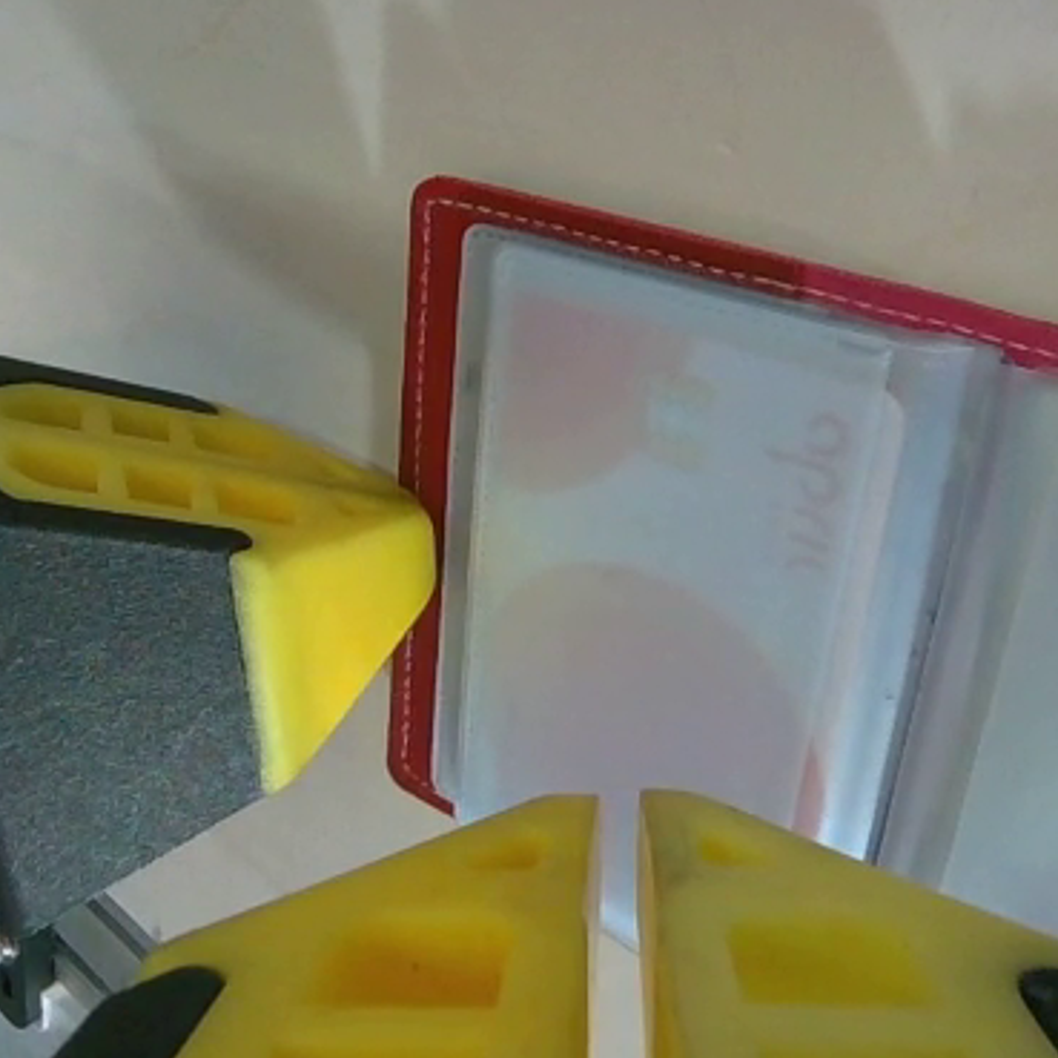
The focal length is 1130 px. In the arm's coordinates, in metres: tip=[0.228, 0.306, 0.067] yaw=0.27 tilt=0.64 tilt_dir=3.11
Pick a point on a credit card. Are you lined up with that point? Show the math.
Credit card: pixel (683, 549)
Spot straight below the gripper: (840, 659)
Offset right in the image ≈ -0.020 m
Offset up in the image ≈ 0.009 m
Image right, in the arm's axes = (cos(yaw), sin(yaw)) = (cos(0.27), sin(0.27)) = (0.964, 0.267)
Image up, in the arm's axes = (-sin(yaw), cos(yaw)) = (-0.267, 0.964)
Move = offset right · image right + offset up · image up = -0.020 · (0.964, 0.267) + 0.009 · (-0.267, 0.964) = (-0.022, 0.003) m
Target = tip + move = (0.228, 0.306) + (-0.022, 0.003) = (0.206, 0.309) m
Distance to move = √((-0.022)² + 0.003²) = 0.022 m
Lined up (within 0.02 m)? 0.022 ≥ 0.02, so no
